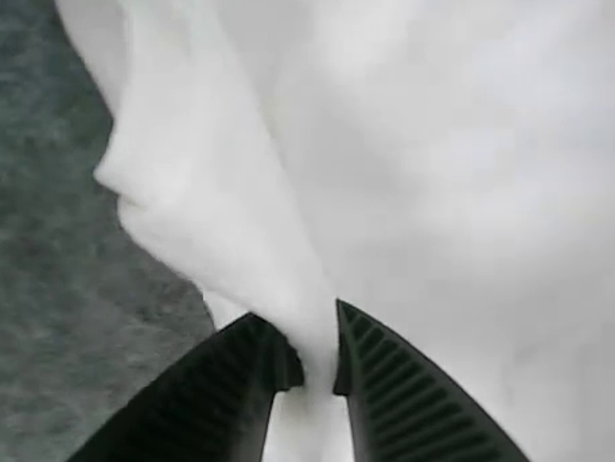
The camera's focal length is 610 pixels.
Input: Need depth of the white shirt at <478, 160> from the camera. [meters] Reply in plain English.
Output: Looking through the camera, the white shirt at <478, 160> is about 0.136m away.
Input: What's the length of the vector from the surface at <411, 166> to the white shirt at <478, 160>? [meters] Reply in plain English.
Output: The distance separating the surface at <411, 166> and the white shirt at <478, 160> is roughly 0.015m.
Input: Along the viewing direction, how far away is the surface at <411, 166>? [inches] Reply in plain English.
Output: From the viewpoint of this photo, the surface at <411, 166> is 5.4in away.
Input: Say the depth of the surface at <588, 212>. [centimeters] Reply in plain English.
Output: The z-distance from the camera to the surface at <588, 212> is 13.8cm.
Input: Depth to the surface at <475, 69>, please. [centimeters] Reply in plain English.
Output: Measured from the camera, the surface at <475, 69> is 12.7cm away.
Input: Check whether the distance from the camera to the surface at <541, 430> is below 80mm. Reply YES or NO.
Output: NO
